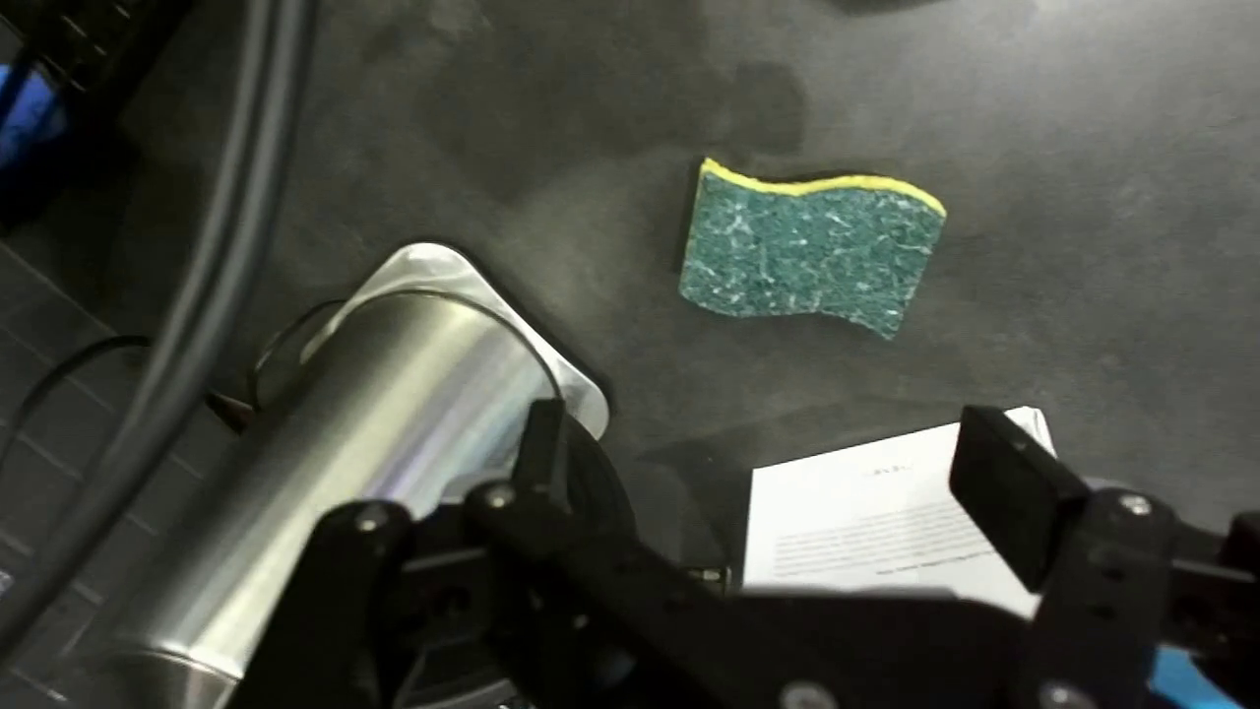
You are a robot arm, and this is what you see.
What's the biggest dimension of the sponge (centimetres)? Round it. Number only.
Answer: 11
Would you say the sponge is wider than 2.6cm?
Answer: Yes.
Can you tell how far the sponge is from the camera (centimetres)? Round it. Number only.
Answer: 34
